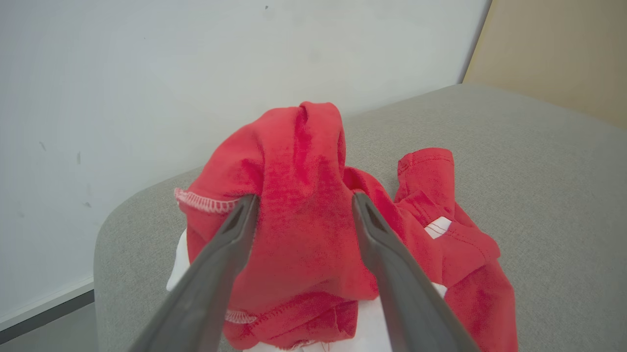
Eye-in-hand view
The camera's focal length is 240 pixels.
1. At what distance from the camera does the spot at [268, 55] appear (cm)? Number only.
45.0
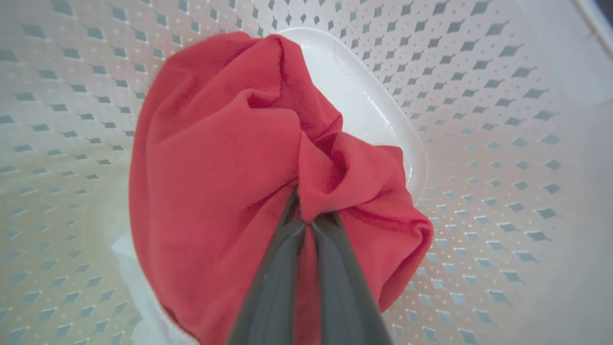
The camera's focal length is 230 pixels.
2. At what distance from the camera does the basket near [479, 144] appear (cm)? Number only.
14.9
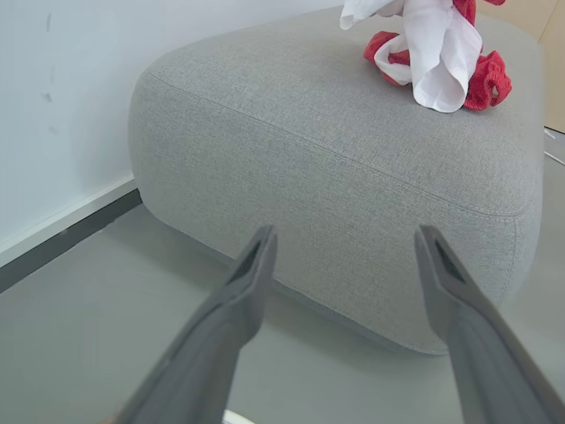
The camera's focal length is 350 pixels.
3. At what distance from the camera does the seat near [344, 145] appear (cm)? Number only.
37.8
